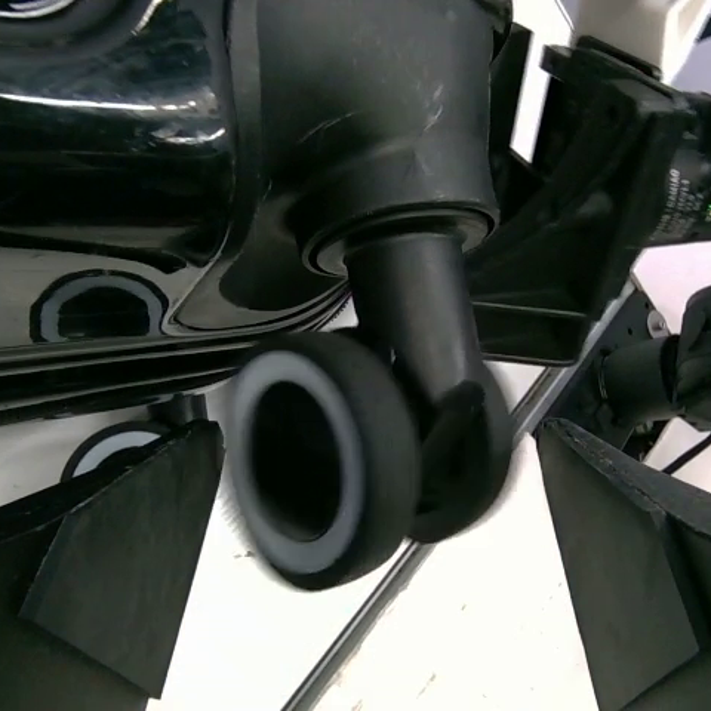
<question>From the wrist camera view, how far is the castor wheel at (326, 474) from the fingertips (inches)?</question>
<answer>Estimated at 1.3 in.</answer>
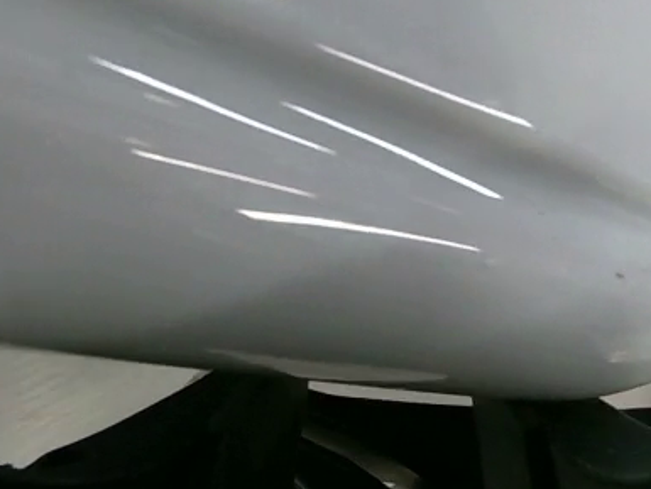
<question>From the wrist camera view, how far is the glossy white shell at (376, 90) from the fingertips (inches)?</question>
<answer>Estimated at 3.2 in.</answer>
